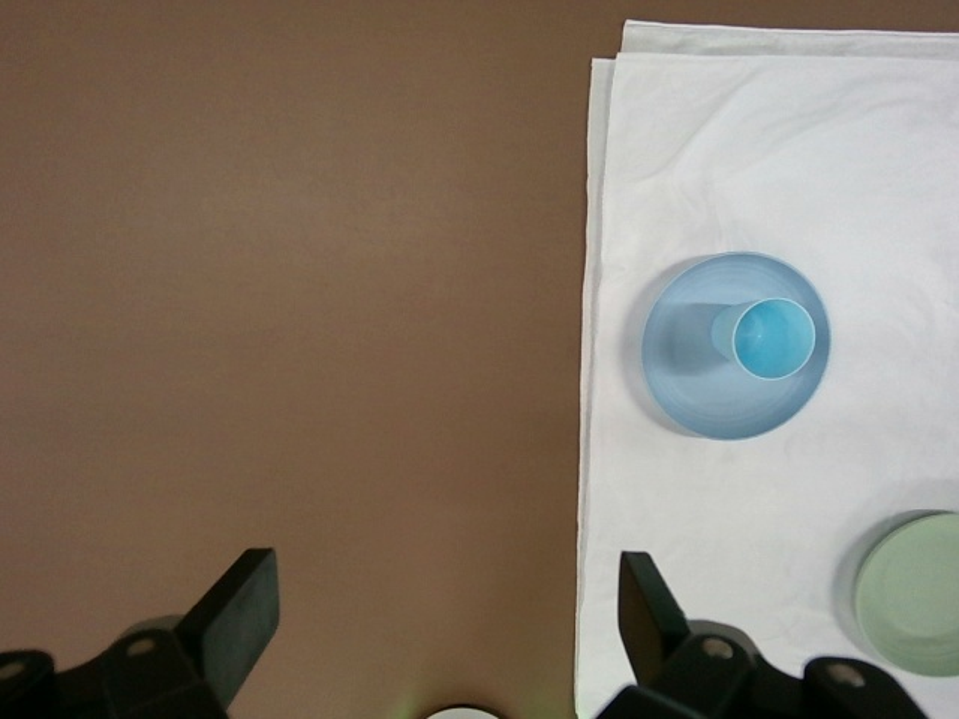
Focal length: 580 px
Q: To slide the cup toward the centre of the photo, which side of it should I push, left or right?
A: right
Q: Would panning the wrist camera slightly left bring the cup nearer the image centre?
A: no
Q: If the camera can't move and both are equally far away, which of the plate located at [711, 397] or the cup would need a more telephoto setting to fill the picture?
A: the cup
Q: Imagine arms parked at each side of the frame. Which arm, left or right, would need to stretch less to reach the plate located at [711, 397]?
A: right
